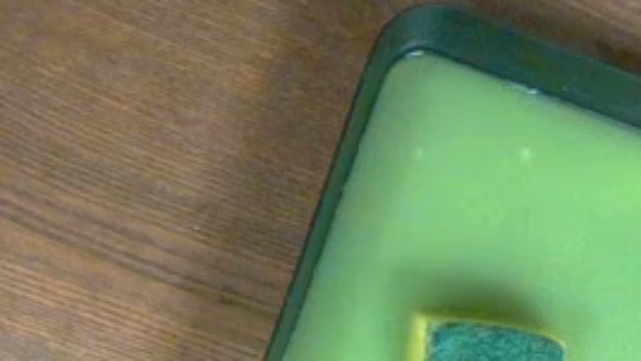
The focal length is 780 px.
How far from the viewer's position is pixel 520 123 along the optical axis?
311mm

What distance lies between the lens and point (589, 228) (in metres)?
0.306

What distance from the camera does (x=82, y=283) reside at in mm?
304

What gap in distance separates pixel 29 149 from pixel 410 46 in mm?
153

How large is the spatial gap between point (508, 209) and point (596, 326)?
0.059 m

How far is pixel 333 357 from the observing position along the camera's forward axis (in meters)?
0.297

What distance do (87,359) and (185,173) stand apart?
0.080m

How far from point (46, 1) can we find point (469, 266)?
199 mm

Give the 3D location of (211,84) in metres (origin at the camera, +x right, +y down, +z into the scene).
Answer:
(-0.043, -0.038, 0.316)

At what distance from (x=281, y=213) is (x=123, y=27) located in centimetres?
9.8

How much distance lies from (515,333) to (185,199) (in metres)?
0.136

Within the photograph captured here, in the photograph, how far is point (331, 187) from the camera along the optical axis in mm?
293

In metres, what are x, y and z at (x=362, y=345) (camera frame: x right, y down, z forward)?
(0.017, 0.064, 0.298)

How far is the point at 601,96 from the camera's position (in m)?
0.298

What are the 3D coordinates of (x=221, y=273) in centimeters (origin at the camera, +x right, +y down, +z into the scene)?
(-3.8, 3.6, 30.5)

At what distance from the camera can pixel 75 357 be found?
0.300 metres

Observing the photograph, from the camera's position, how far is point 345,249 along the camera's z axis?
0.303 meters

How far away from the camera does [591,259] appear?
0.997 feet
